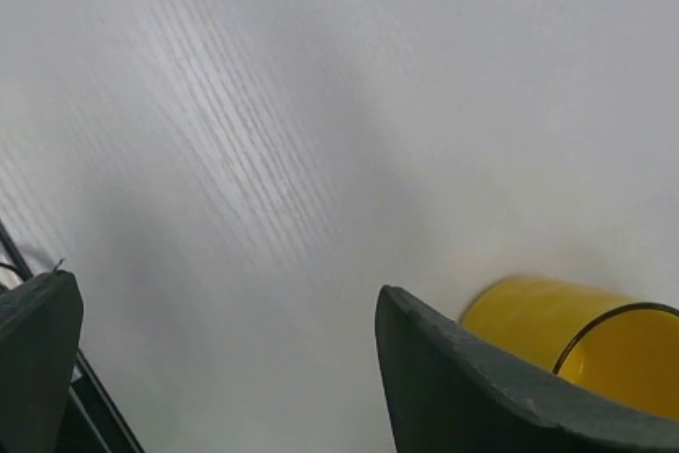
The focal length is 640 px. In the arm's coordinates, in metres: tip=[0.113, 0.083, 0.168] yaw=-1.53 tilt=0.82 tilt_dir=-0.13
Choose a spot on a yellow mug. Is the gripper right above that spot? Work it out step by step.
Yellow mug: pixel (638, 354)
Where the gripper would land: (181, 230)
Error right in the picture ≈ 0.223 m
Error up in the picture ≈ -0.060 m
Picture right, in the arm's axes = (cos(yaw), sin(yaw)) = (cos(-1.53), sin(-1.53)) = (0.041, -0.999)
Picture up, in the arm's axes = (-sin(yaw), cos(yaw)) = (0.999, 0.041)
Move = error right × picture right + error up × picture up = 0.223 × (0.041, -0.999) + (-0.060) × (0.999, 0.041) = (-0.051, -0.225) m
Goal = tip + move = (0.113, 0.083) + (-0.051, -0.225) = (0.062, -0.142) m
Length of the move = √((-0.051)² + (-0.225)²) = 0.231 m
Lined up (within 0.02 m)? 0.231 ≥ 0.02, so no
